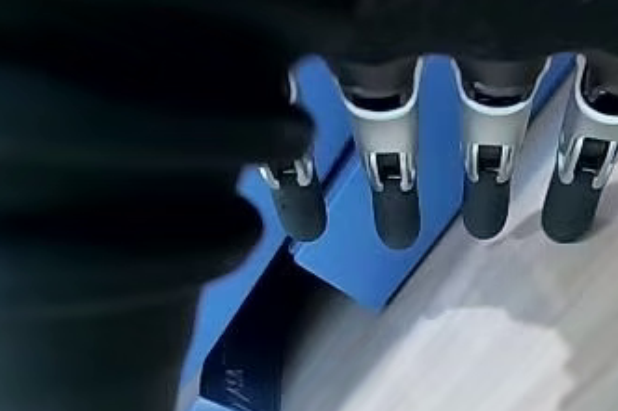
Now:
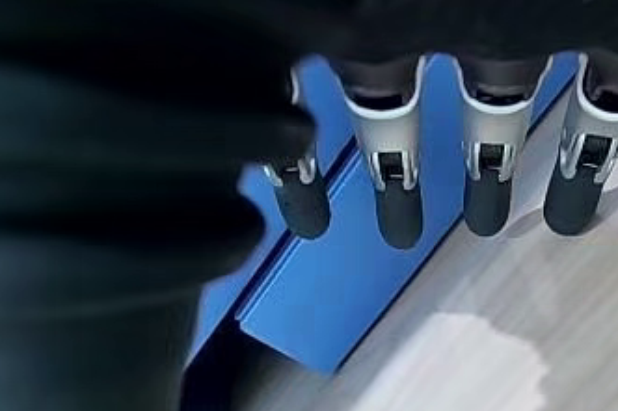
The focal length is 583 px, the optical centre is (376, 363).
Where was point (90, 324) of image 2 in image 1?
on the gripper
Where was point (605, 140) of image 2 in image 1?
on the gripper
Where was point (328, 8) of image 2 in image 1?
on the gripper
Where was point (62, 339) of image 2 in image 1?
on the gripper
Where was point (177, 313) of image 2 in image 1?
on the gripper
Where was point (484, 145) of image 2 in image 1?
on the gripper
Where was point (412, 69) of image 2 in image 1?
on the gripper
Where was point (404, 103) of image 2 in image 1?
on the gripper
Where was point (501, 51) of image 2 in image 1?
on the gripper
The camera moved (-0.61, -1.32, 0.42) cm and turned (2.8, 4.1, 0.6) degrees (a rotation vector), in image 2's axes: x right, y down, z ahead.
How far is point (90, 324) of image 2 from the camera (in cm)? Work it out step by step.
In image 1: it moves with the camera, so can't triangulate
Depth by eye ≈ 5.0 cm
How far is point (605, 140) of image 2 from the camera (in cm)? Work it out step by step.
In image 1: it moves with the camera, so can't triangulate
Depth by eye ≈ 12.0 cm
